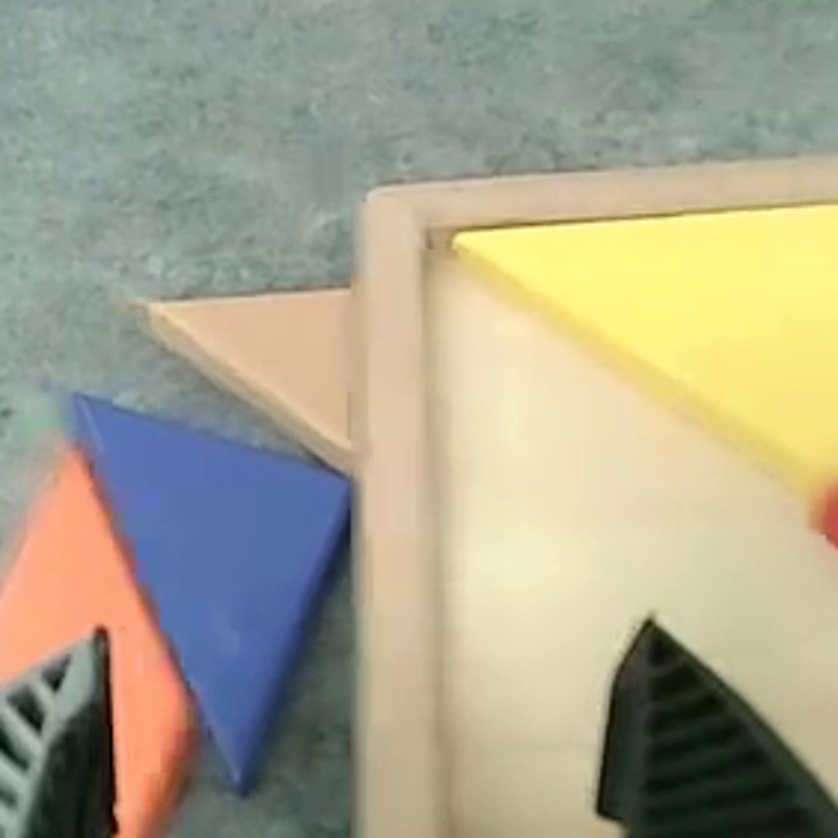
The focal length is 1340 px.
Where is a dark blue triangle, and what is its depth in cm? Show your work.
Position in the image: (233, 530)
Endpoints: (148, 599), (349, 503)
Size in pixels = √((349 - 148)² + (599 - 503)²) = 223 px
True size ≈ 3.2 cm
Depth = focal length × true size / size in pixels = 1340 × 3.2 / 223 = 19.2 cm
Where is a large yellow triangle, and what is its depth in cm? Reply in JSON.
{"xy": [794, 322], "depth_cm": 19.8}
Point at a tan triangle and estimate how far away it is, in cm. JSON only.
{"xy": [271, 349], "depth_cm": 20.9}
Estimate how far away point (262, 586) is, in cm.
19.0
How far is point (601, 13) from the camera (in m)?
0.240
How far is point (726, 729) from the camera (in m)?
0.109
